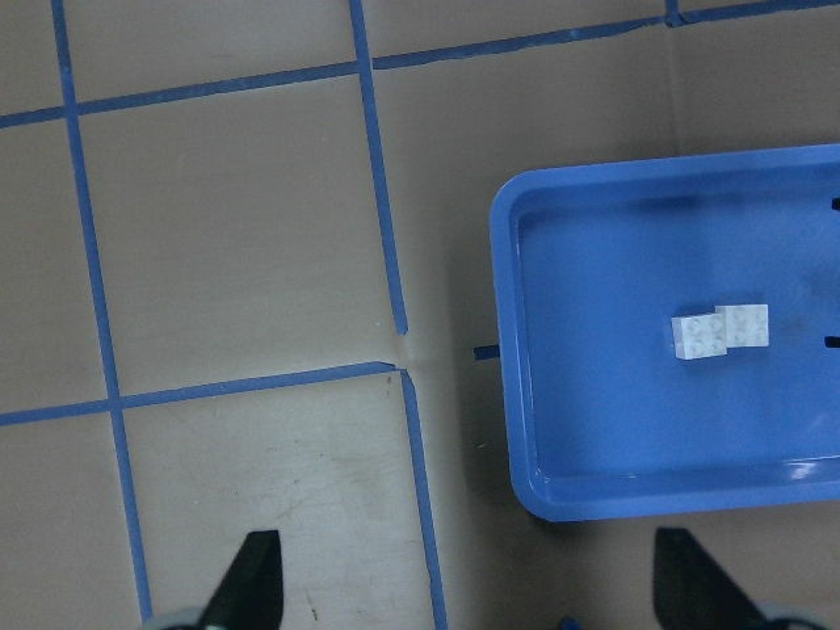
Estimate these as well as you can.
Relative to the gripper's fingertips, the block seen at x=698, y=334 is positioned 0.195 m right, 0.010 m up and 0.308 m forward.
